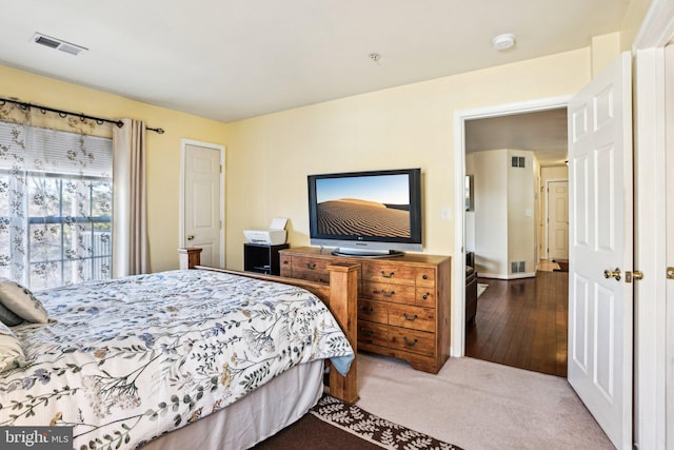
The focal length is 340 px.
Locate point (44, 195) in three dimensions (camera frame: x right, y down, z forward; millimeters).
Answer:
(-2559, -258, 2990)

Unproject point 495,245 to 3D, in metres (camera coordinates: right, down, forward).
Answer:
(3.01, 0.38, 6.48)

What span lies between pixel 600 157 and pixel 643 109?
0.35m

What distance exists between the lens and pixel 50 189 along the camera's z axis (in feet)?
9.93

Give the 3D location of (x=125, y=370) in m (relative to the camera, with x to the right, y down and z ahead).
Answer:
(-0.77, 0.53, 1.24)

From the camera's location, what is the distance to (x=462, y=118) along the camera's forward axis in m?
2.98

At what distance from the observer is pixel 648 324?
1.69m

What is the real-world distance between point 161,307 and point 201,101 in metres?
2.66

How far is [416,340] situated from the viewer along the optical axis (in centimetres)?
269

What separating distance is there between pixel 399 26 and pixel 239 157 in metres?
2.92

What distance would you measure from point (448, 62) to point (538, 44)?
0.63 meters

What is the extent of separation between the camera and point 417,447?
71.2 inches

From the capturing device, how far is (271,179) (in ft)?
14.0

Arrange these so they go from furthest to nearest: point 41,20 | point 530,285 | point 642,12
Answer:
point 530,285
point 41,20
point 642,12

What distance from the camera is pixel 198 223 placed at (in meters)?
4.32

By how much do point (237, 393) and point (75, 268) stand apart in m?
2.59

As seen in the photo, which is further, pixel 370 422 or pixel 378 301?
pixel 378 301

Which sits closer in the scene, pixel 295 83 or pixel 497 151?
pixel 295 83

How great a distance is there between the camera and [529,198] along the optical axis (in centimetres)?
666

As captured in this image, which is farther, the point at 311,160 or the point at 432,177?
the point at 311,160

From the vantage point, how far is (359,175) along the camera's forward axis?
325 cm

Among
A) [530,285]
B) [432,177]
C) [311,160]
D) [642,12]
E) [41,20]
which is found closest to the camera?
[642,12]

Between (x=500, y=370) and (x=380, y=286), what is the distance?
1146 mm
